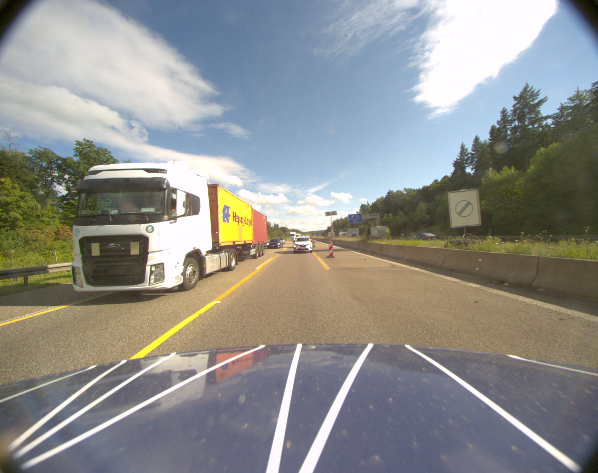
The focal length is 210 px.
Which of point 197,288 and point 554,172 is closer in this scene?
point 197,288

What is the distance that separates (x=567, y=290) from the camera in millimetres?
4867

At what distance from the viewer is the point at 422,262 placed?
417 inches

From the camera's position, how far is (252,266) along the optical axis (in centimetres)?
1230

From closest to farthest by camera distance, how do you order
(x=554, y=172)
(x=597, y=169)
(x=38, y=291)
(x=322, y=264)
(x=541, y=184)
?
1. (x=38, y=291)
2. (x=322, y=264)
3. (x=597, y=169)
4. (x=554, y=172)
5. (x=541, y=184)

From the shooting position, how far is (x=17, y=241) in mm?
16655

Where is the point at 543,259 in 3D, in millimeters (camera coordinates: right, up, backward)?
(6395, -534, -5521)

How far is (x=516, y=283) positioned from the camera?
19.6 ft

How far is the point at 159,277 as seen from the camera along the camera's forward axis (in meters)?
5.24

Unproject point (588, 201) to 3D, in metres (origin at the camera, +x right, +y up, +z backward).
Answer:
(26.61, 3.42, -19.36)

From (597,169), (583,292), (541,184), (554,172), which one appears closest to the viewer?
(583,292)

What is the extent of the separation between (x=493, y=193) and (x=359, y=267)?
3171cm

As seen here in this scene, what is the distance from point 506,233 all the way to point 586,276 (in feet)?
107

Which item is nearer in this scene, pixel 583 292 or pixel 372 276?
pixel 583 292

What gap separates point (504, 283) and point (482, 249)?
173 cm

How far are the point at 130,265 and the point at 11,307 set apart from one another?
3.95 metres

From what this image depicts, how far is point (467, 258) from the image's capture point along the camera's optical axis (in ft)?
25.9

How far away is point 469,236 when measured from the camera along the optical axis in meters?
30.6

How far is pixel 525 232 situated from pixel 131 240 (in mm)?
38898

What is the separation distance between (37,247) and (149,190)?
645 inches

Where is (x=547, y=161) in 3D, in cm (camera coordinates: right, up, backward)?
(2621, 819, -2228)

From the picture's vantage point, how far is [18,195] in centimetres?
2371

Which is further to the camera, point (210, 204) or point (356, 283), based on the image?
point (210, 204)
